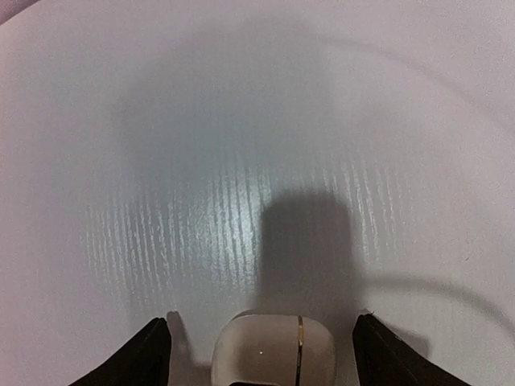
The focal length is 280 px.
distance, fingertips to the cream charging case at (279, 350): 17 mm
